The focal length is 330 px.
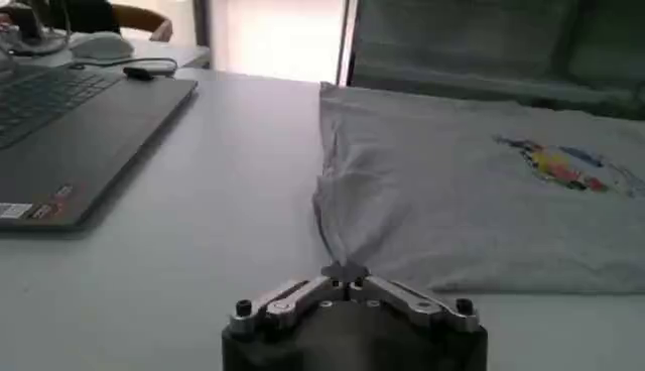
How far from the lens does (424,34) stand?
1.386 metres

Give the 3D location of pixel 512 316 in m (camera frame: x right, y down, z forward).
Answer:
(0.121, 0.081, 0.212)

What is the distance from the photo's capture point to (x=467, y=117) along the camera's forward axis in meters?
0.542

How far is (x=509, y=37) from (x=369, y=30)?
0.590 metres

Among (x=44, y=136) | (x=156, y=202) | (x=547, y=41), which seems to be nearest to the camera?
(x=156, y=202)

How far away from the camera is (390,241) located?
0.255 m

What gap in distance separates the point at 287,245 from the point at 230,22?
5.376 ft

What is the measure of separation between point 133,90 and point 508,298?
0.487 meters

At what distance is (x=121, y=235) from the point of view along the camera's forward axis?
0.760 feet

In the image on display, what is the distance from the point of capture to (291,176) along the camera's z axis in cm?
32.3

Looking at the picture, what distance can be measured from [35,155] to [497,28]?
1589 mm

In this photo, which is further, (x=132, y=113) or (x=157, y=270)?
(x=132, y=113)

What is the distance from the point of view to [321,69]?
165.3 centimetres

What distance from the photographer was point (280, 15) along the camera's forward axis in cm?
154.8

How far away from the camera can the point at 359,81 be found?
1435mm

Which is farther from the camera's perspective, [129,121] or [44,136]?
[129,121]

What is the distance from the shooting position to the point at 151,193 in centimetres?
27.8

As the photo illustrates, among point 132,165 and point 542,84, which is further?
point 542,84

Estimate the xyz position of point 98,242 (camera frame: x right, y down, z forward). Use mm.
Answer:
(-153, 36, 224)

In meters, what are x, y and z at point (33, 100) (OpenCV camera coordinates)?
(-0.328, -0.101, 0.374)

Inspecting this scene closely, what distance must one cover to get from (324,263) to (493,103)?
1.781 ft

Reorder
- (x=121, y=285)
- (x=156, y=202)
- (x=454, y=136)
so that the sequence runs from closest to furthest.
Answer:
(x=121, y=285), (x=156, y=202), (x=454, y=136)

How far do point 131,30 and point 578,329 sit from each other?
1929mm
